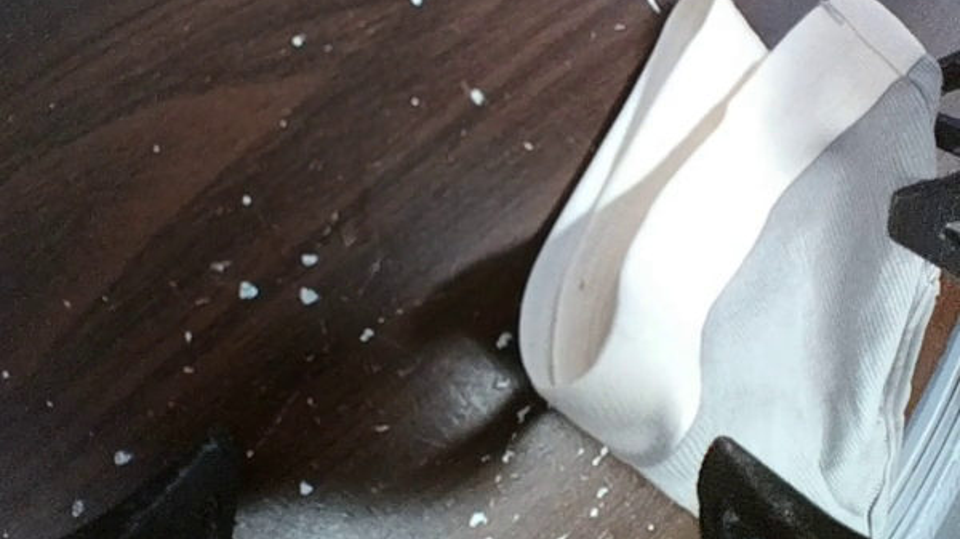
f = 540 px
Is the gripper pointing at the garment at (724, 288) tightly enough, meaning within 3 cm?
no

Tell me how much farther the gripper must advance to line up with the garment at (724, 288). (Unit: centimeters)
~4.4 cm

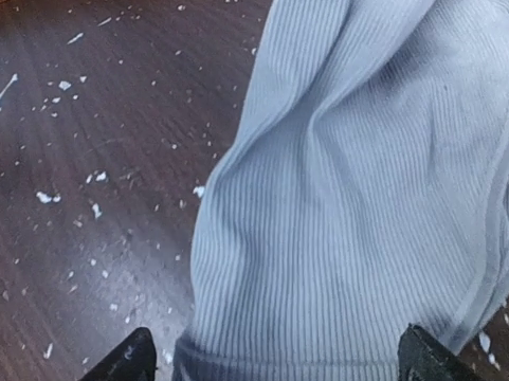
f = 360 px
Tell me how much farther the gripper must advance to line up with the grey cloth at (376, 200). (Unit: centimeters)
~4.1 cm

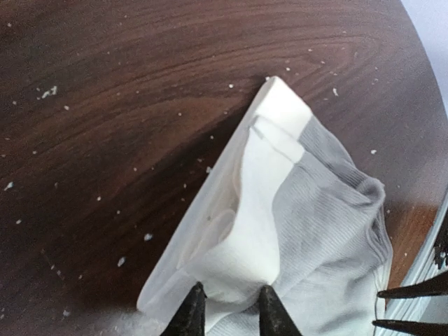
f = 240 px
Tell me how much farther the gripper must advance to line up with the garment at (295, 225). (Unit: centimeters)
~4.3 cm

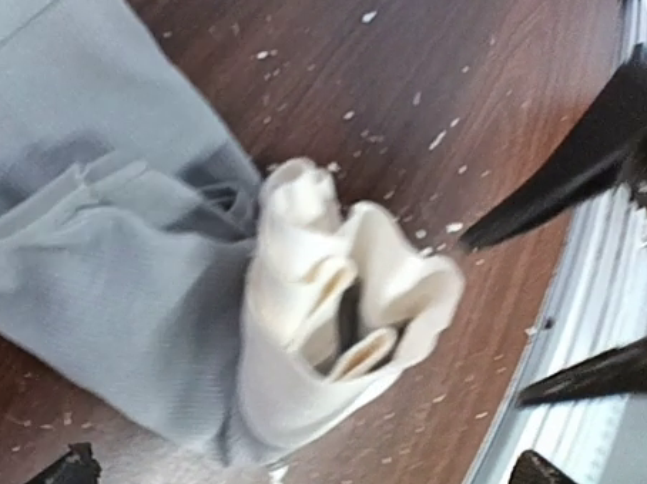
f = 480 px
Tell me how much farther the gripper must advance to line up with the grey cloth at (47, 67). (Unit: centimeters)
~6.5 cm

